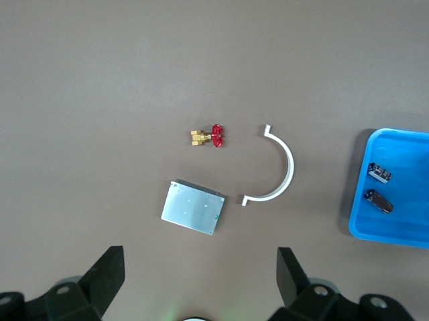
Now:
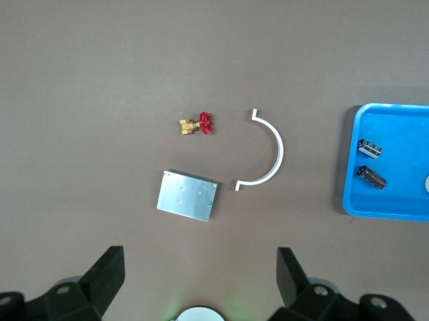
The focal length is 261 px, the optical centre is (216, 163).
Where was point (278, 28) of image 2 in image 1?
[298, 45]
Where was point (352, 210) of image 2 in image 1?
[357, 232]
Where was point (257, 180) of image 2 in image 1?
[265, 196]
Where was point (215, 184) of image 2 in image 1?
[222, 198]
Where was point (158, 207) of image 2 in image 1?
[162, 217]
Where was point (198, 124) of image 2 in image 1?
[210, 137]
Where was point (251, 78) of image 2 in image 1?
[267, 93]
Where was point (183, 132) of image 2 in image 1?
[193, 143]
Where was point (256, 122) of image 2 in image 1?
[268, 138]
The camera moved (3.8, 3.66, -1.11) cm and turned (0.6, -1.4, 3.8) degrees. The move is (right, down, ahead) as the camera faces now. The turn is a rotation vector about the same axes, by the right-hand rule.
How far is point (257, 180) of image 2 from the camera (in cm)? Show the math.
Match in image 1: (265, 196)
Lens distortion: small
With the camera's turn undone = (265, 196) rotated by (-0.6, 1.4, -3.8) degrees = (274, 195)
Disparity in x = 274 - 257 = 17 px
Pixels from centre = 274 - 216 = 58 px
Depth = (focal length × move right - pixels from centre × move ahead) / disparity = (261 × 3.8 - 58 × (-1.11)) / 17 = (991.8 - (-64.38)) / 17 = 1056.18 / 17 = 62.1 cm
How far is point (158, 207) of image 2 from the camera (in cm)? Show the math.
Match in image 1: (162, 217)
Lens distortion: small
With the camera's turn undone = (162, 217) rotated by (-0.6, 1.4, -3.8) degrees = (172, 223)
Disparity in y = 223 - 207 = 16 px
Pixels from centre = 223 - 163 = 60 px
Depth = (focal length × move down - pixels from centre × move ahead) / disparity = (261 × 3.66 - 60 × (-1.11)) / 16 = (955.26 - (-66.6)) / 16 = 1021.86 / 16 = 63.9 cm
